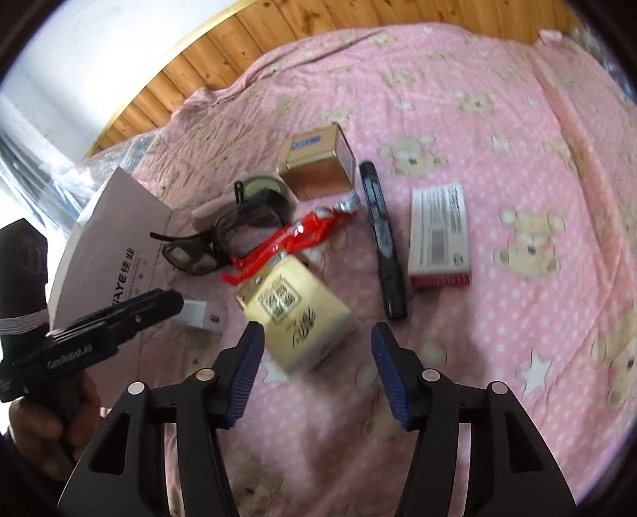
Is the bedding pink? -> Yes, the bedding is pink.
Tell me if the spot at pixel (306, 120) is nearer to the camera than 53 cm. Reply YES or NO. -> YES
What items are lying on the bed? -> Glasses, small boxes, a red wrapper, a black pen-like object and a white bag or box.
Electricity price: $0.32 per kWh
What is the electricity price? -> The electricity price is $0.32 per kWh.
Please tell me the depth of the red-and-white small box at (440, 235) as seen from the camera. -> 13.1 cm
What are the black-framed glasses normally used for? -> They are normally worn over the eyes to help someone see or to protect the eyes.
